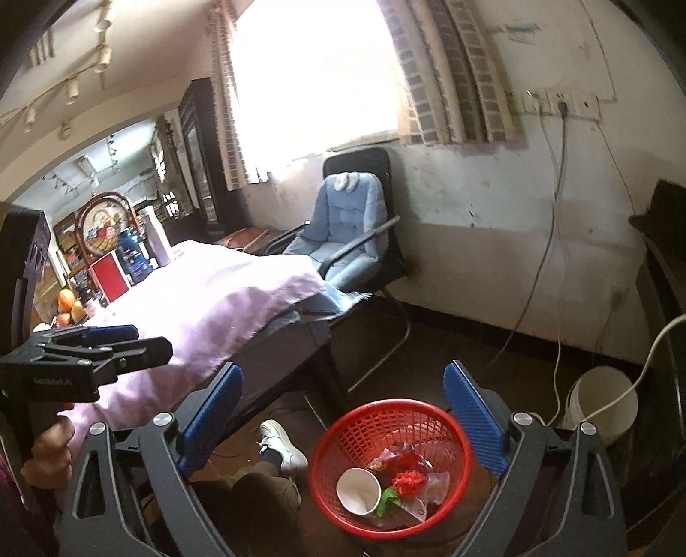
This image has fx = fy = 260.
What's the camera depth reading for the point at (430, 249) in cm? 105.9
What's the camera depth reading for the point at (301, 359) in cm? 36.8
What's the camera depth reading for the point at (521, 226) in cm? 73.1
